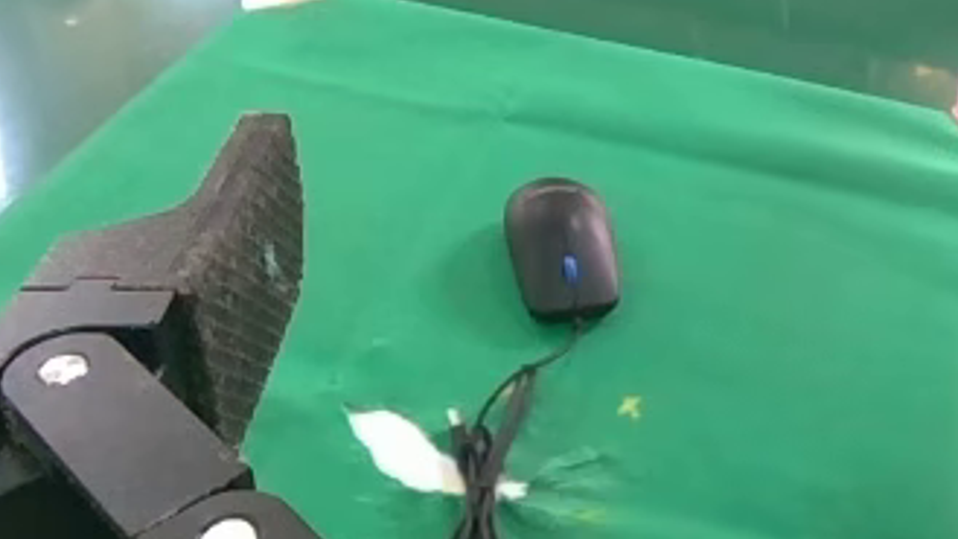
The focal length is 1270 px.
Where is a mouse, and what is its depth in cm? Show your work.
Pixel: (554, 219)
Edge pixels: (514, 261), (613, 241)
Size in pixels = sqrt((613 - 514)**2 + (261 - 241)**2) = 101 px
Actual size ~ 6.0 cm
Distance from the camera = focal length * actual size / size in pixels = 1270 * 6.0 / 101 = 75.4 cm
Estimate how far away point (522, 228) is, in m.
0.758
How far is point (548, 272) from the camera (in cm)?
73.3
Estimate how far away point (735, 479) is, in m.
0.641
